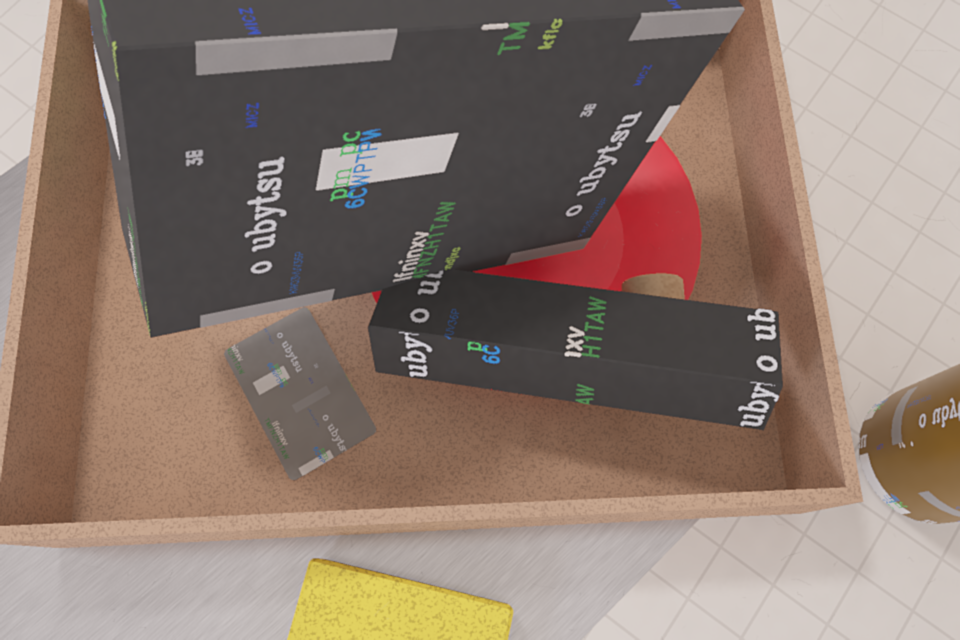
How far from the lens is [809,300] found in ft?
1.331

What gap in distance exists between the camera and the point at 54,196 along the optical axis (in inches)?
17.08

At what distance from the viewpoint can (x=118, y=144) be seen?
11.12 inches

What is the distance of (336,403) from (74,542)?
0.145 metres

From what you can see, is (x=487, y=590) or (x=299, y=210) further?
(x=487, y=590)

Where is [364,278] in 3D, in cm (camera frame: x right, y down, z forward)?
(-5.4, -2.0, 38.4)

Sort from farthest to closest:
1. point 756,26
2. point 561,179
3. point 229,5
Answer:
point 756,26 → point 561,179 → point 229,5

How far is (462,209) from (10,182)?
0.314 metres

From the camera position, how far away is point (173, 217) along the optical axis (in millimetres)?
291

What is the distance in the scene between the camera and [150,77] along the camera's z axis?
23.3 centimetres

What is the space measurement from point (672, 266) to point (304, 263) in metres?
0.220

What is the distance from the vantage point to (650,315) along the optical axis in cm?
38.6

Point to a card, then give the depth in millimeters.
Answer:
[299,393], 459 millimeters

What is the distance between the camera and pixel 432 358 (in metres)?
0.393

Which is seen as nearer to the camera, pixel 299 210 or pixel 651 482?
pixel 299 210

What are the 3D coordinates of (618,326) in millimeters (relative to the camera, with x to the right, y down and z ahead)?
(65, 3, 382)

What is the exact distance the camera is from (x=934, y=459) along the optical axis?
379 mm

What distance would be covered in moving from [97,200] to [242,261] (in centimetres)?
20.7
